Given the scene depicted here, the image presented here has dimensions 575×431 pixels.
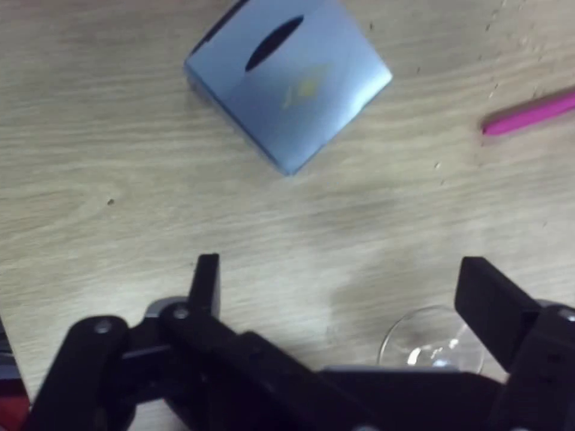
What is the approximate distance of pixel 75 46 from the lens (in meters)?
0.239

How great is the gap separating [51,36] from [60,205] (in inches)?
3.73

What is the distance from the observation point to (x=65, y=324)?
0.873 feet

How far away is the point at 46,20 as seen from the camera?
23.4cm

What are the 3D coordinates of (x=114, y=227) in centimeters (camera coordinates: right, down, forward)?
(-10.5, 0.7, 26.1)

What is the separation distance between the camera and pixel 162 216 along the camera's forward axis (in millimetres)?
265

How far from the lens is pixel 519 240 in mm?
312

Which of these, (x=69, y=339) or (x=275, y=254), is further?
(x=275, y=254)

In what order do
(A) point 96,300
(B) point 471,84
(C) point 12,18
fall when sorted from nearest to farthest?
(C) point 12,18 → (A) point 96,300 → (B) point 471,84

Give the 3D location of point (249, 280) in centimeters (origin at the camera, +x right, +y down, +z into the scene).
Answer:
(-2.5, 4.2, 28.2)

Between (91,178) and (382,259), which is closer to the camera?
(91,178)

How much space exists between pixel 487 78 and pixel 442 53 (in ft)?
0.111

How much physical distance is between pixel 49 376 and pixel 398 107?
0.818 feet

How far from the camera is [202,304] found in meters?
0.122

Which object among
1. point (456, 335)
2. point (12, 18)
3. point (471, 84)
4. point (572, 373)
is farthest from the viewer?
point (456, 335)

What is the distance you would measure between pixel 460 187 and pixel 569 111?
8.7cm

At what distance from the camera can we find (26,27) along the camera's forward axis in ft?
0.761

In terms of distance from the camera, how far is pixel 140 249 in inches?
10.46

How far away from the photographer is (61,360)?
92 millimetres

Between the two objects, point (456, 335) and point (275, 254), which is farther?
point (456, 335)

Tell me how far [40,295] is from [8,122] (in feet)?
0.341

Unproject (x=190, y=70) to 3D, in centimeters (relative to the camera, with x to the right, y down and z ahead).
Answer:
(-4.2, -6.2, 18.6)

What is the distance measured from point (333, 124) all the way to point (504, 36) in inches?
6.46
